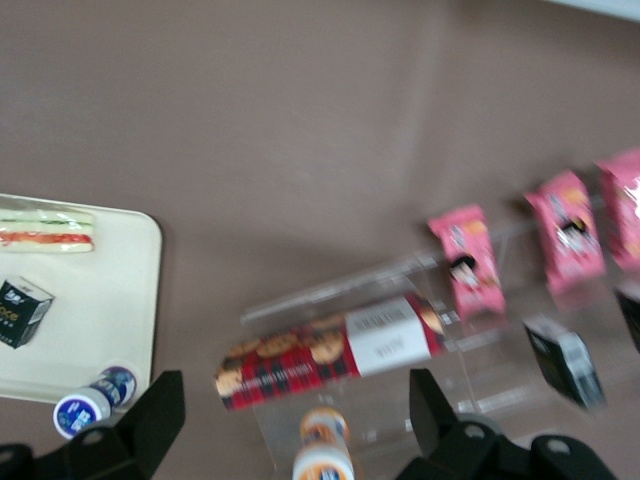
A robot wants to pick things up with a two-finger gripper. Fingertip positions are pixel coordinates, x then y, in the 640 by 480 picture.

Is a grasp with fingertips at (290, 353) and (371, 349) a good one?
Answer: No

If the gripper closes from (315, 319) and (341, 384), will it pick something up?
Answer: Yes

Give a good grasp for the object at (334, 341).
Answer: [[320, 313], [341, 389]]

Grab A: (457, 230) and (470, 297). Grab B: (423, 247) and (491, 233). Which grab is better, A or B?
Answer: B

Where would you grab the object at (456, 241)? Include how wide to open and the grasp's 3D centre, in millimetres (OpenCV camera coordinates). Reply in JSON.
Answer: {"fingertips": [[429, 264], [498, 265]], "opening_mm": 82, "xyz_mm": [164, 28, 452]}

